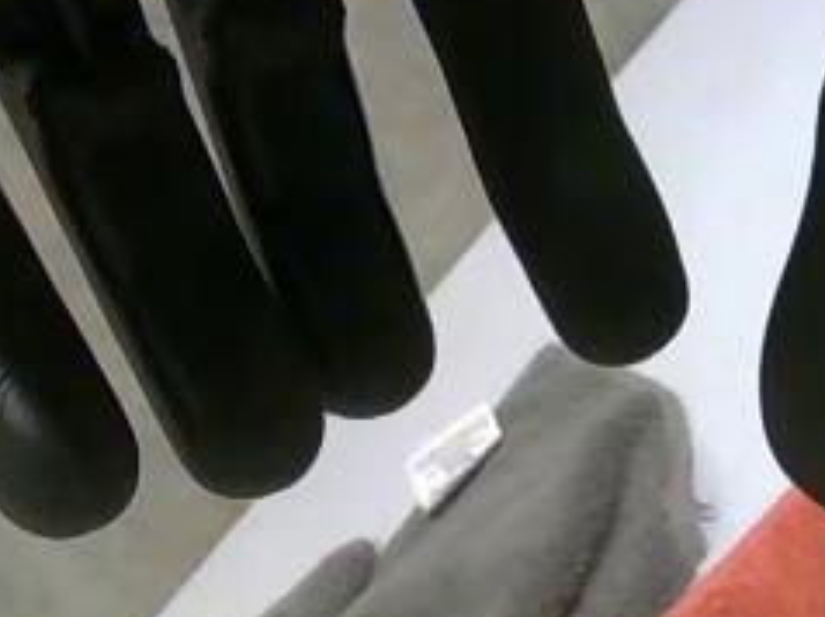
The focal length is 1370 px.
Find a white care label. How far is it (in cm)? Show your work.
Pixel: (455, 452)
Edge pixels: (413, 494), (494, 414)
Span in pixels = sqrt((494 - 413)^2 + (494 - 414)^2) = 114 px
Actual span ≈ 4.8 cm
Depth = focal length * actual span / span in pixels = 1370 * 4.8 / 114 = 57.7 cm
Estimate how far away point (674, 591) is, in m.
0.436
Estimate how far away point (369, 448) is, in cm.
71.5
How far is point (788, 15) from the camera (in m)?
0.662
